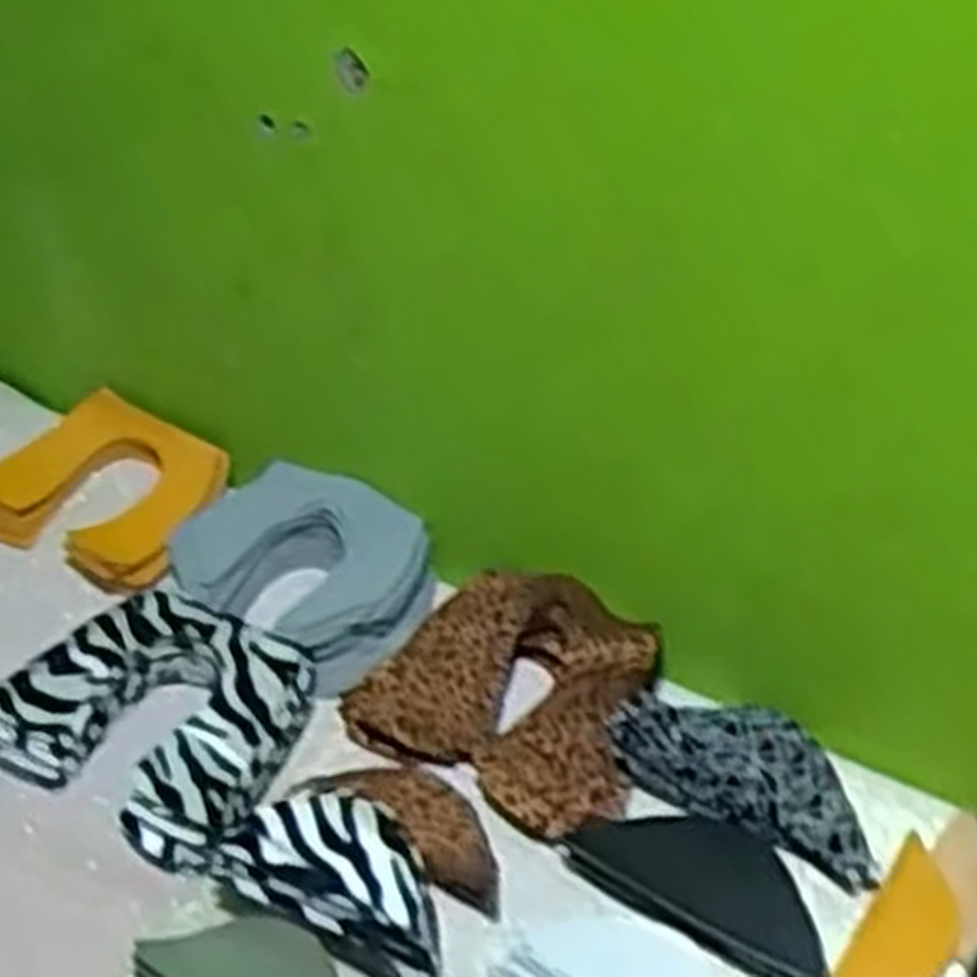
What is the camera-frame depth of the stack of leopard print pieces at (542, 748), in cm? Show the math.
Edges: (367, 673), (624, 812)
Physical size parallel to the image plane ≈ 16.6 cm
Size in pixels = √((624 - 367)² + (812 - 673)²) = 292 px
Focal length ≈ 1450 px
Distance = focal length · physical size / size in pixels = 1450 · 16.6 / 292 = 82.4 cm
